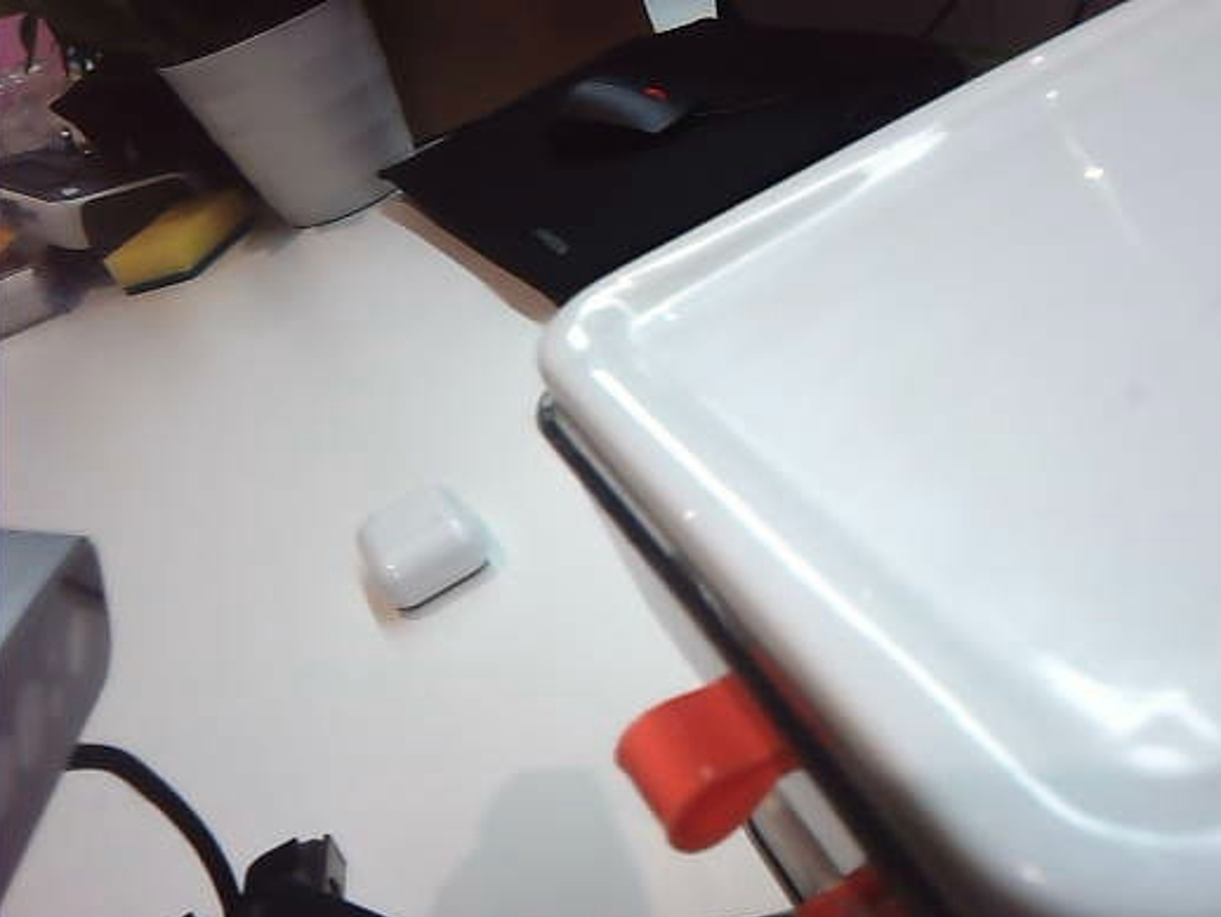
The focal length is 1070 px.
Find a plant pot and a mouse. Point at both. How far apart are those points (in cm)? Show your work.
Plant pot: pixel (298, 100), depth ≈ 79.0 cm
Mouse: pixel (647, 107), depth ≈ 65.5 cm
Difference across the image ≈ 27.6 cm
Depth difference = 79.0 − 65.5 = 13.5 cm
Total distance = √(difference across the image² + depth difference²) = √(27.6² + 13.5²) = 30.7 cm
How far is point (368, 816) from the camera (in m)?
0.328
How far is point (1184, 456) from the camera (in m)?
0.095
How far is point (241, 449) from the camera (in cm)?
56.5
